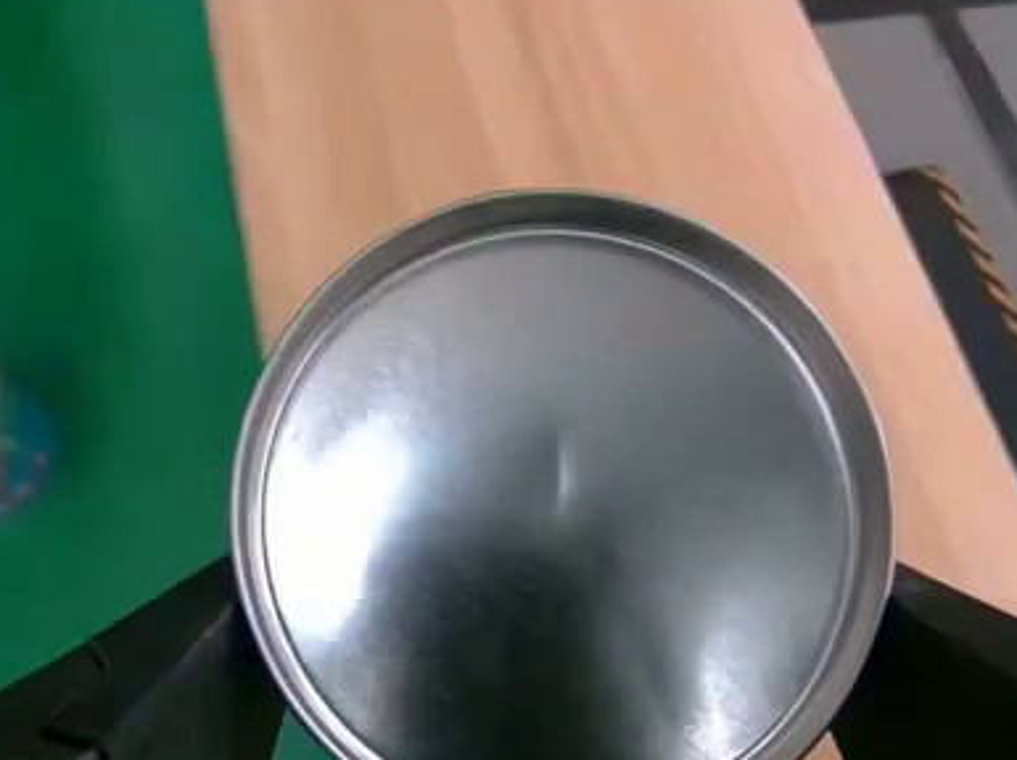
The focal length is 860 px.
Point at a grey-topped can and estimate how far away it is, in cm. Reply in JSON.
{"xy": [561, 523], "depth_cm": 7.8}
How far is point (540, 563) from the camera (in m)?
0.077
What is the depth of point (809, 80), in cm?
28.2
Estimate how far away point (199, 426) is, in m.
0.381
